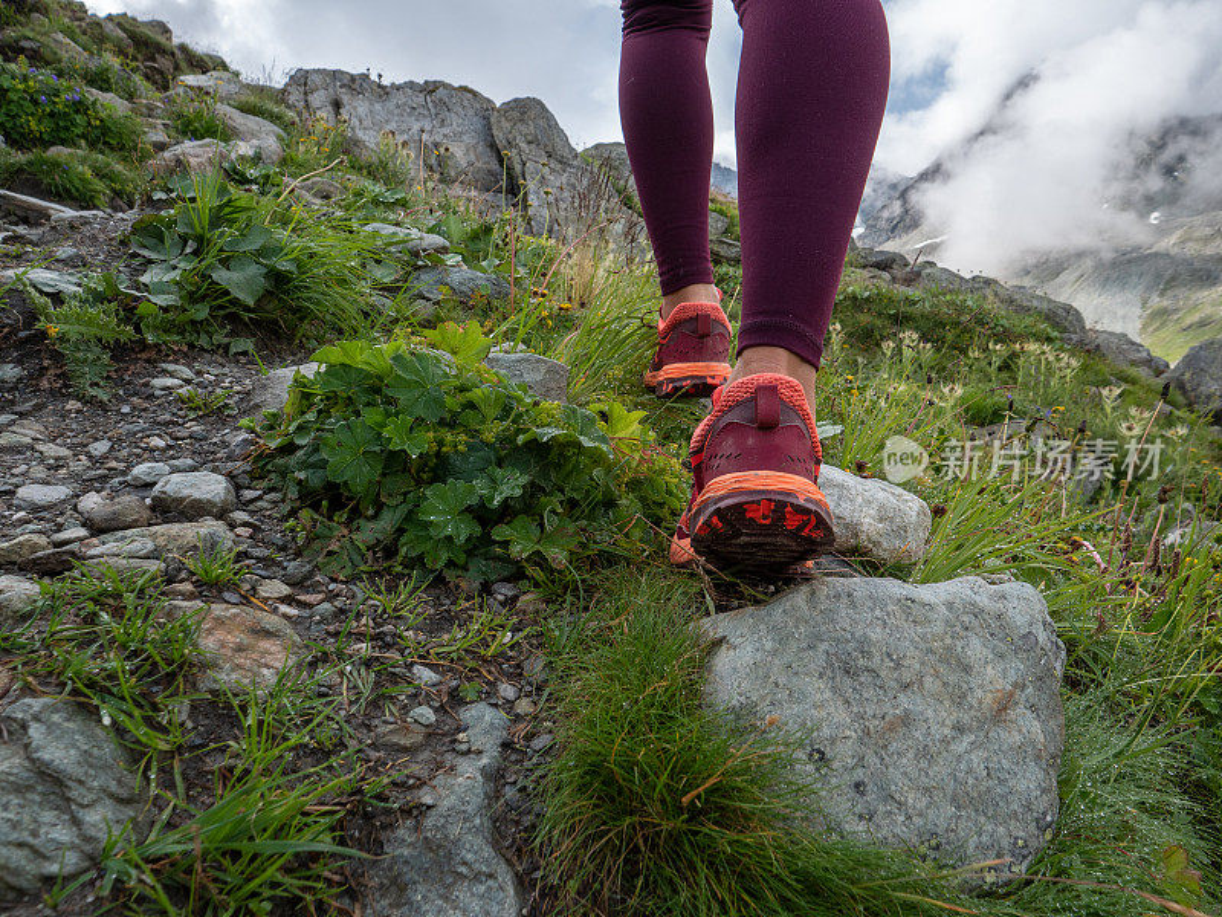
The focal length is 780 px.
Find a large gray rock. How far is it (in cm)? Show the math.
Position in the image: (909, 709)
Edges: (711, 618), (1056, 783)
Size in pixels = √((1056 − 711)² + (783 − 618)²) = 382 px
Real size ≈ 24.9 cm
Distance from the camera = focal length × real size / size in pixels = 780 × 24.9 / 382 = 50.8 cm
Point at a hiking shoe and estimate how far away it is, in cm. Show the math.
Position in the image: (755, 482)
Edges: (744, 570), (769, 373)
Size in pixels = √((769 − 744)² + (570 − 373)²) = 199 px
Real size ≈ 13.0 cm
Distance from the camera = focal length × real size / size in pixels = 780 × 13.0 / 199 = 51.0 cm
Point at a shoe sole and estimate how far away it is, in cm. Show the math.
Position in the image: (761, 521)
Edges: (691, 521), (831, 520)
Size in pixels = √((831 − 691)² + (521 − 520)²) = 140 px
Real size ≈ 8.8 cm
Distance from the camera = focal length × real size / size in pixels = 780 × 8.8 / 140 = 49.0 cm
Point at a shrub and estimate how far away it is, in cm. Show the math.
Position in the image: (459, 463)
Edges: (257, 427), (682, 500)
Size in pixels = √((682 − 257)² + (500 − 427)²) = 431 px
Real size ≈ 35.0 cm
Distance from the camera = focal length × real size / size in pixels = 780 × 35.0 / 431 = 63.3 cm
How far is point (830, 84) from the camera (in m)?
0.497
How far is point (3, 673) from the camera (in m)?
0.400
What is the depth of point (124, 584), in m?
0.470
